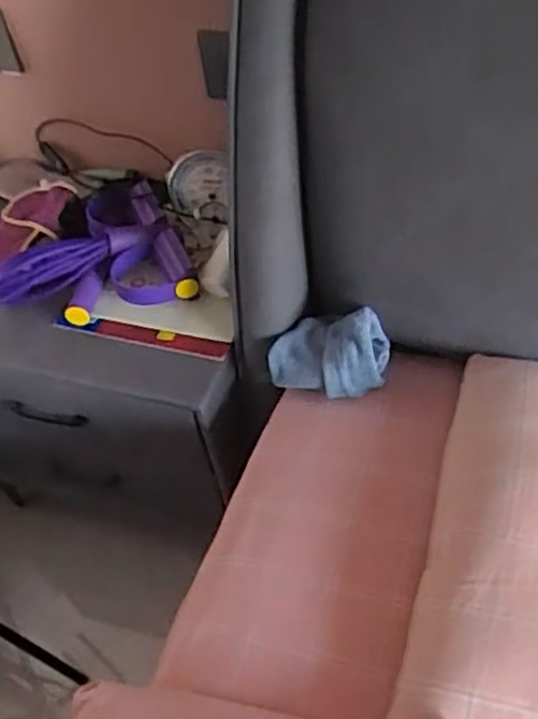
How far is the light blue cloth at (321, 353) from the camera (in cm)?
86.0
